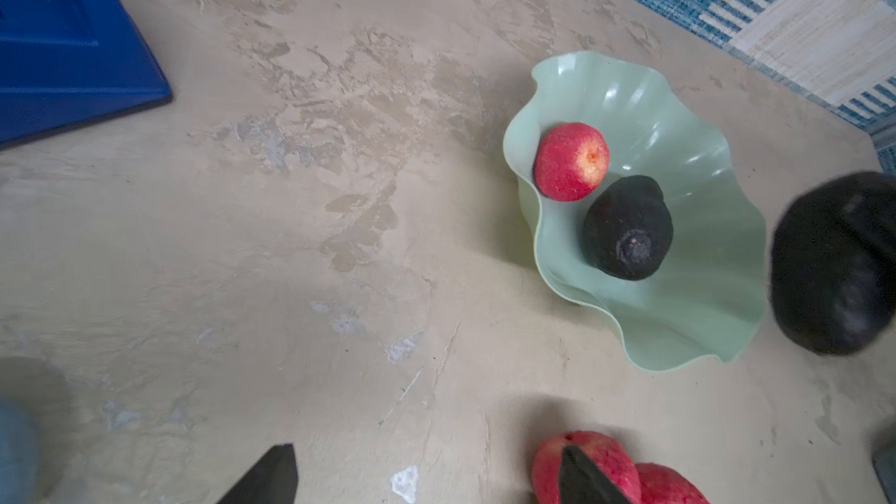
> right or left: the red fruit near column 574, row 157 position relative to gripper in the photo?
Right.
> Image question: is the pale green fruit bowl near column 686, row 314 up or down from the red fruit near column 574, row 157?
Down.
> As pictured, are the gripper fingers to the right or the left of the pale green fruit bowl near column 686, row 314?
Left.
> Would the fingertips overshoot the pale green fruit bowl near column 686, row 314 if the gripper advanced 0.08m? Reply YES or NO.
NO.
